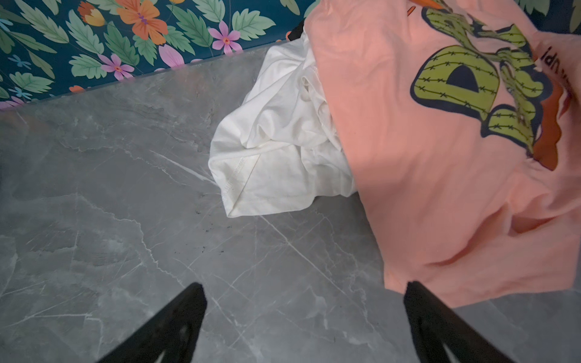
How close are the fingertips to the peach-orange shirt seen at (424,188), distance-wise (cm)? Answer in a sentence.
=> The peach-orange shirt seen at (424,188) is 14.7 centimeters away.
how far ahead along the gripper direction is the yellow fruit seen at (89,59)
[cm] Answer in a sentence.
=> This photo doesn't show any yellow fruit.
